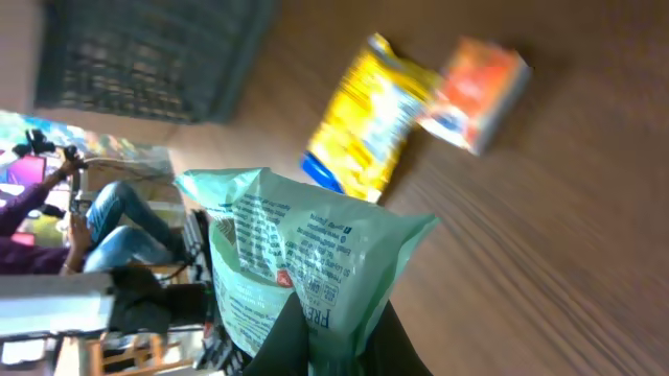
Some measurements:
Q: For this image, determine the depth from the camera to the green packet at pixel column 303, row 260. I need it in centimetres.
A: 8.0
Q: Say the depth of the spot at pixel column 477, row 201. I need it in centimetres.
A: 27.0
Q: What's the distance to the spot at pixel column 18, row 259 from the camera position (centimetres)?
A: 154.4
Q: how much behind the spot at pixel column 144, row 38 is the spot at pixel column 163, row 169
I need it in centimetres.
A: 196.9
